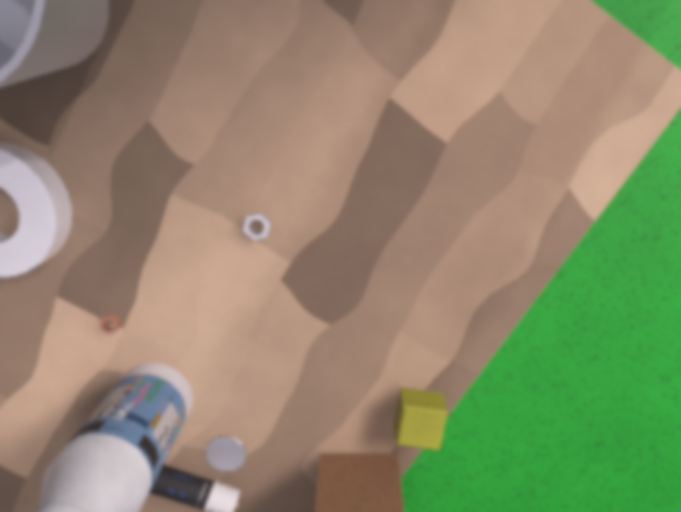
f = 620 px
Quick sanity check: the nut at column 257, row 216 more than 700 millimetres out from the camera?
no
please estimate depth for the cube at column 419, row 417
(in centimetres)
34.6
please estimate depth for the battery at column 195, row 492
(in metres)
0.372
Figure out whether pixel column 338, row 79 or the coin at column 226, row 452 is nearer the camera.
pixel column 338, row 79
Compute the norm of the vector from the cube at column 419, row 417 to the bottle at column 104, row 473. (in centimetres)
16.5
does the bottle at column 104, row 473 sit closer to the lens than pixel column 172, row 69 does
yes
